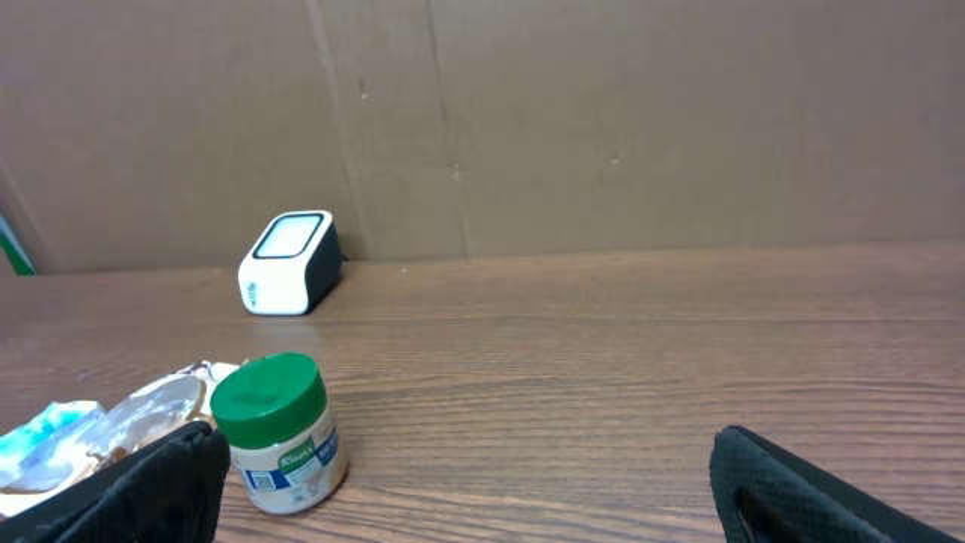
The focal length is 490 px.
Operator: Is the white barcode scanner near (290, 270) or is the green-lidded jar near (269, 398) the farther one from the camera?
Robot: I think the white barcode scanner.
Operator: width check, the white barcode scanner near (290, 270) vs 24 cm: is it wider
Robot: nope
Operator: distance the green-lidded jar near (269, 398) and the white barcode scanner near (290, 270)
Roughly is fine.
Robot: Approximately 29 cm.
